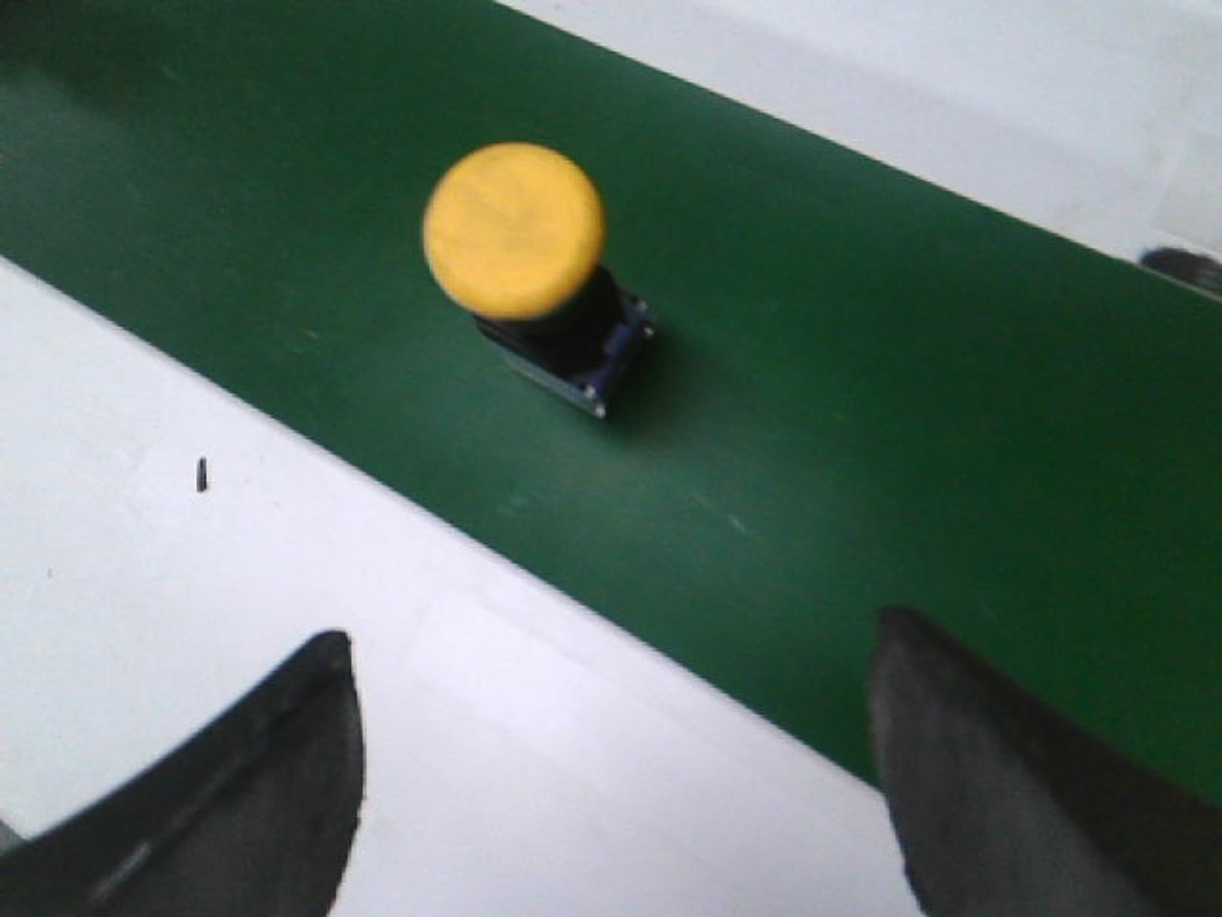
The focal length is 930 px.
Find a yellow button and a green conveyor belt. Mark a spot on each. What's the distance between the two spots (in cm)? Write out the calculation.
Yellow button: at (516, 224), depth ≈ 17.9 cm
Green conveyor belt: at (902, 396), depth ≈ 24.1 cm
Offset across the image ≈ 9.7 cm
Depth offset = 24.1 - 17.9 = 6.2 cm
Total distance = sqrt(offset across the image^2 + depth offset^2) = sqrt(9.7^2 + 6.2^2) = 11.5 cm
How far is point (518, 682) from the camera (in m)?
0.309
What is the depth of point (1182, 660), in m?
0.216
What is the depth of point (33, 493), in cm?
35.2
